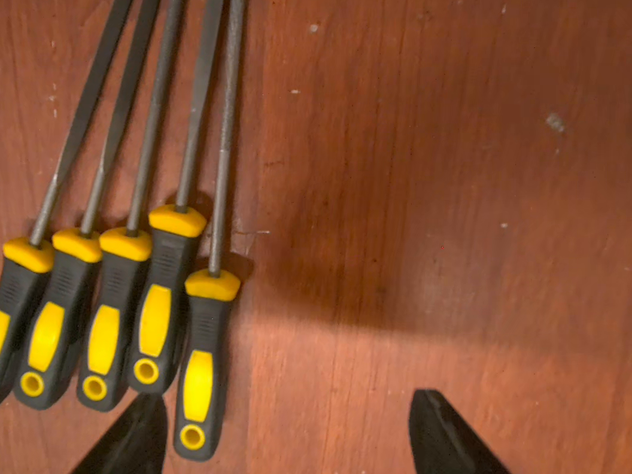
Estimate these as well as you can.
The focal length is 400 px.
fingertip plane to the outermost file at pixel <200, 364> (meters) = 0.03
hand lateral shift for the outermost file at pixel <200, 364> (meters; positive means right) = -0.03
